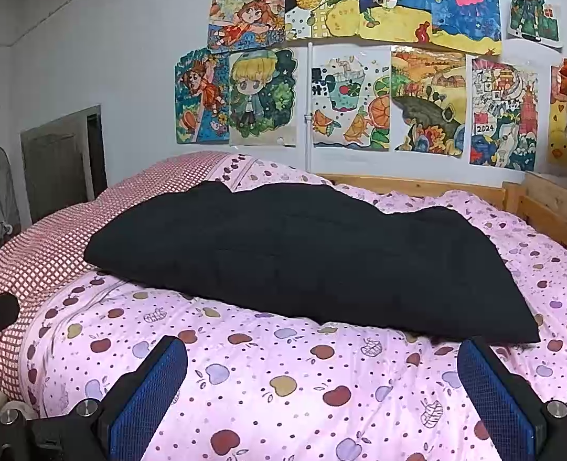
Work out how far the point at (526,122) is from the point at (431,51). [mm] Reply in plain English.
Approximately 401 mm.
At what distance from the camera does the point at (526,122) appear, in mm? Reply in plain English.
Around 820 mm.
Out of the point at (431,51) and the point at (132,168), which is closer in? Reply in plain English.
Should be the point at (431,51).
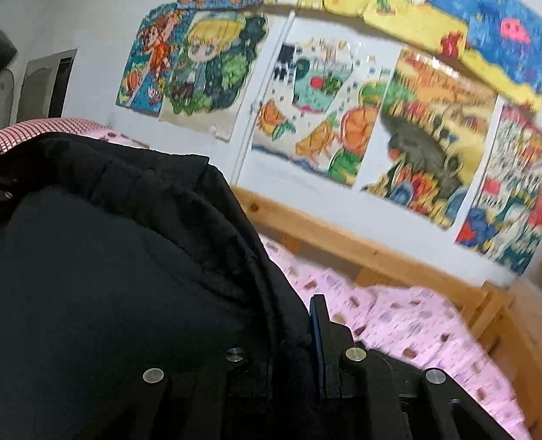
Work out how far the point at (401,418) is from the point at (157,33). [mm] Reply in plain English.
Approximately 951 mm.
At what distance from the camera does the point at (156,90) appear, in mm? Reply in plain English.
Around 676 mm.
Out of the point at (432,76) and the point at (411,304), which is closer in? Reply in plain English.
Should be the point at (411,304).
